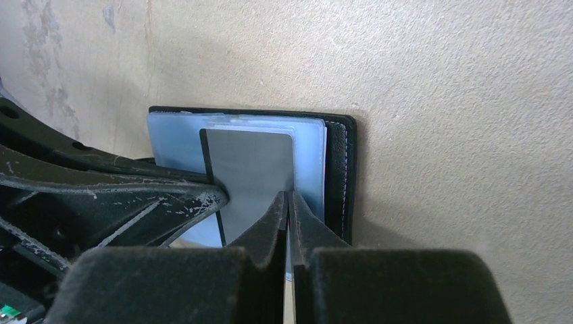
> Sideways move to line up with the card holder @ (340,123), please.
2.2 cm to the right
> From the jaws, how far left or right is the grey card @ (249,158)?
2.1 cm to the left
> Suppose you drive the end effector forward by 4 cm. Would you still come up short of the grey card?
no
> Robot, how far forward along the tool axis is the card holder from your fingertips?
0.9 cm
